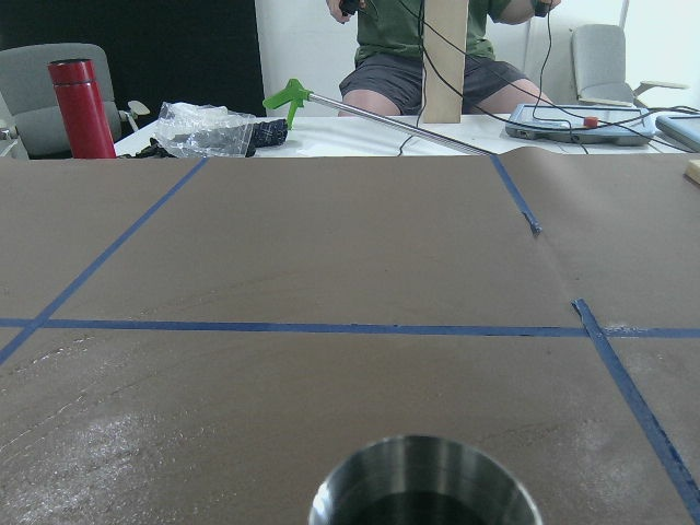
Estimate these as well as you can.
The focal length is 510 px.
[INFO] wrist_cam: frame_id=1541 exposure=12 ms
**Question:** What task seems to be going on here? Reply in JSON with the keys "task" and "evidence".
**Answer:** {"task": "unclear, possibly setting up or running a robot handling a metal cup", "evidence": "a metal cup is close to the camera over a taped work surface, and a person behind is holding dark objects with cables nearby"}

**Question:** What is the distance between the camera and the person at <393, 31>?
**Answer:** Around 1556 millimetres.

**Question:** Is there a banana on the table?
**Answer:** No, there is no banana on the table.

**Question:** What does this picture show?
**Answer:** It shows a brown-covered table marked with blue tape and a metal cup at the near edge, with a white table, a grabber tool, a red bottle and a seated person behind it.

**Question:** Please determine how far apart the spot at pixel <303, 147> and the spot at pixel <613, 294> are.
**Answer:** Around 843 millimetres.

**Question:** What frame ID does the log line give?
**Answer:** The frame ID is 1541.

